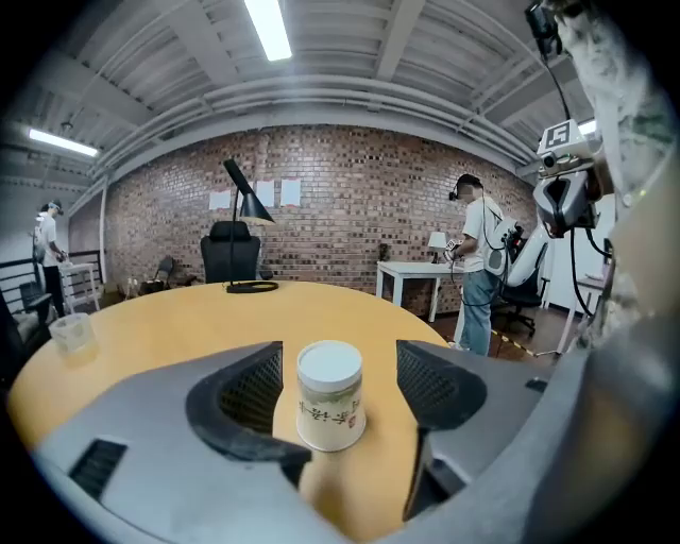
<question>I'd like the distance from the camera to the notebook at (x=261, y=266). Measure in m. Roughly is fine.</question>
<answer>Not in view</answer>
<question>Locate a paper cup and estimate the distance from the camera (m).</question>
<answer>(x=330, y=394), 0.09 metres</answer>
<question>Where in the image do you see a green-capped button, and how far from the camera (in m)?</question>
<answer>Not in view</answer>
